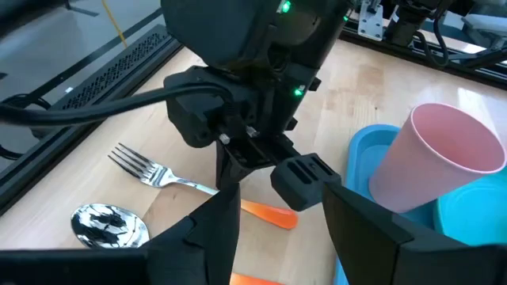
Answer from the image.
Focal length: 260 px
Sideways adjustment for the fork at pixel (154,174)?
A: left 12.0 cm
B: right 12.0 cm
Answer: A: left 12.0 cm
Which way is the shiny silver spoon at pixel (108,226), left or right of the gripper jaws?
A: left
B: right
Answer: A: left
fingertips to the fork at pixel (154,174), forward component along the approach axis only?
A: 6.9 cm
B: 3.2 cm
C: 15.2 cm
Answer: C: 15.2 cm
how far forward must the claw go to be level with the shiny silver spoon at pixel (108,226)
A: 14.7 cm
B: 8.3 cm
Answer: B: 8.3 cm
